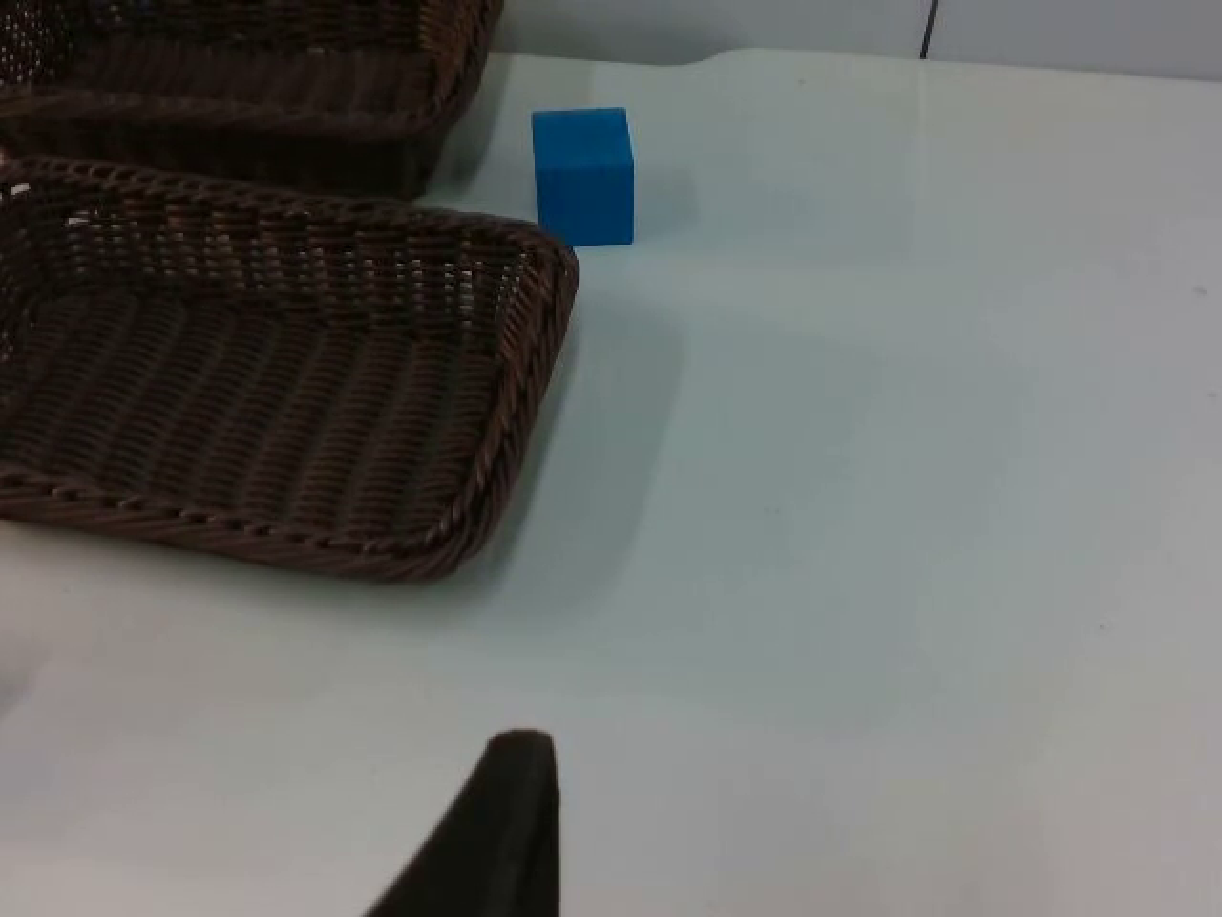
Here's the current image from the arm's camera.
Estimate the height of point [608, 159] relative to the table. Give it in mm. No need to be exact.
49
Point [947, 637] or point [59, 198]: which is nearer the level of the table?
point [947, 637]
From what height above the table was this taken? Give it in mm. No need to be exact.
382
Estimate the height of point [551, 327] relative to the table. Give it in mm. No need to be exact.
59
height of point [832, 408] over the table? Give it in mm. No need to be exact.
0
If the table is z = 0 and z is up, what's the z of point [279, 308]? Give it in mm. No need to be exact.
17
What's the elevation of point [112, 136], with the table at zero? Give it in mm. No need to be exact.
50
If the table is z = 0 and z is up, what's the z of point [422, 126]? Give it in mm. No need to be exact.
67
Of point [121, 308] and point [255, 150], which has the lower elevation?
point [121, 308]
